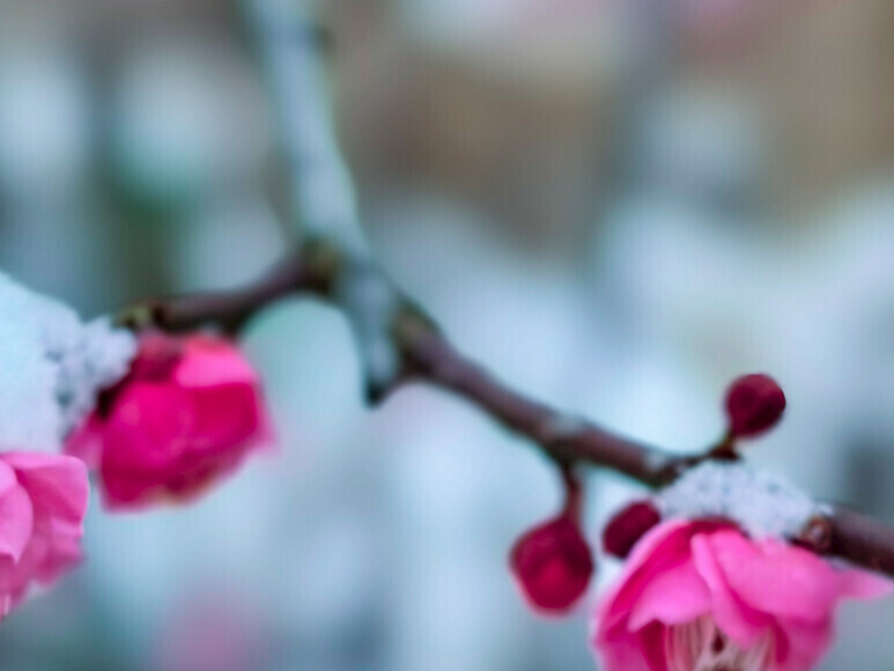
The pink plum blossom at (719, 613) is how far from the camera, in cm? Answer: 12.1
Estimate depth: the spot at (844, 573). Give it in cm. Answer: 12.6
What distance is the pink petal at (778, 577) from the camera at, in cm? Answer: 12.0
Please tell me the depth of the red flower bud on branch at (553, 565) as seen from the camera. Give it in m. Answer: 0.139
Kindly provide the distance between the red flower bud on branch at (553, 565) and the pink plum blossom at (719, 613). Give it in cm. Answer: 2.1
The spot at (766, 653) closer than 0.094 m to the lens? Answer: No
